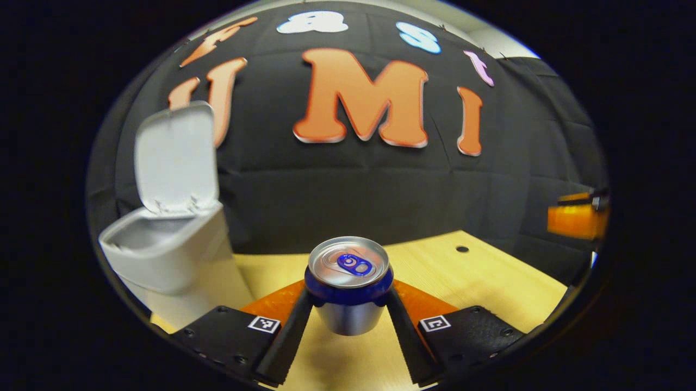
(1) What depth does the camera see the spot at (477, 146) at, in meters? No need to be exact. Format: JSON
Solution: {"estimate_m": 0.51}
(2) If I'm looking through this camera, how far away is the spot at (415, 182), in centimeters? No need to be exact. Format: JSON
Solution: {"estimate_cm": 52}
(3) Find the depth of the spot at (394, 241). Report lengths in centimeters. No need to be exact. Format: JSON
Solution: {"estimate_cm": 62}
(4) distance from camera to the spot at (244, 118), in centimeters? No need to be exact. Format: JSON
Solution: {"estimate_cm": 34}
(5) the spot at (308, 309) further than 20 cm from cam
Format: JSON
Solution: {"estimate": false}
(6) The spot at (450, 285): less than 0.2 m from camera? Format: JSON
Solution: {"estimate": false}
